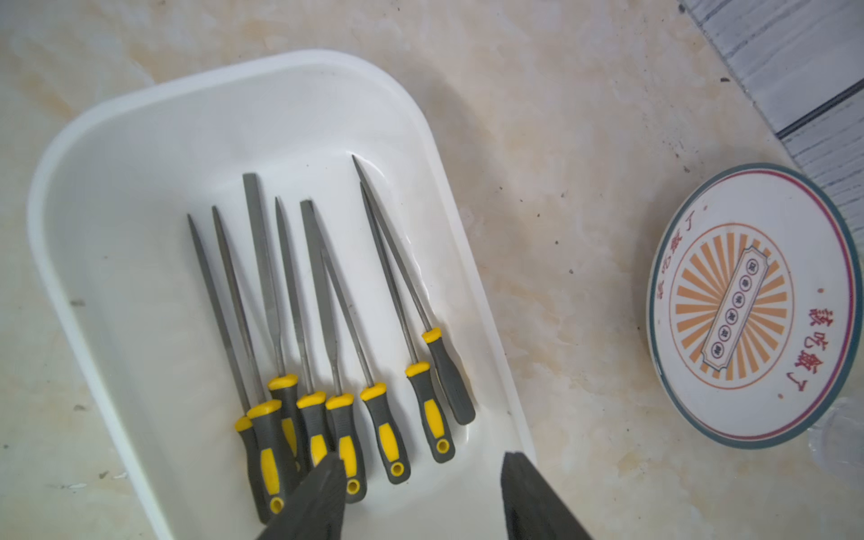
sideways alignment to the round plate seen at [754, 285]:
right: 26 cm
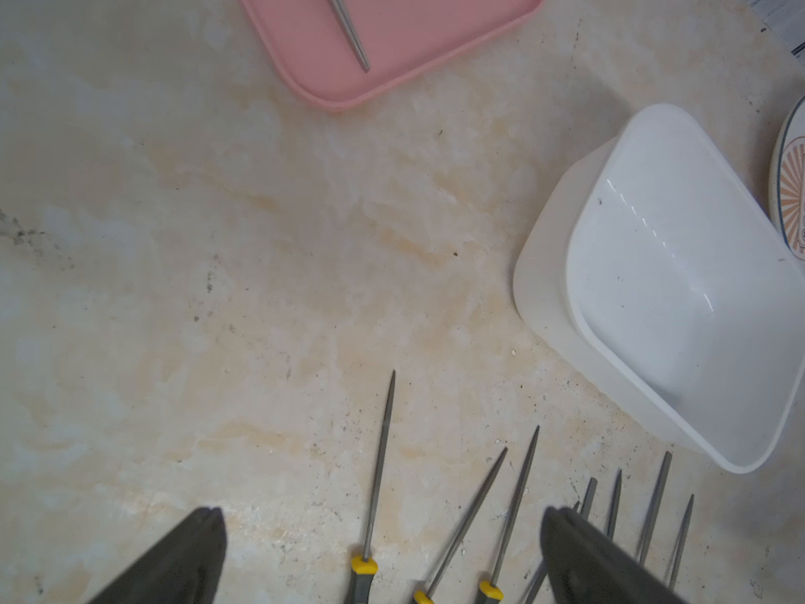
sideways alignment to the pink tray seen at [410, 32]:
right: 3 cm
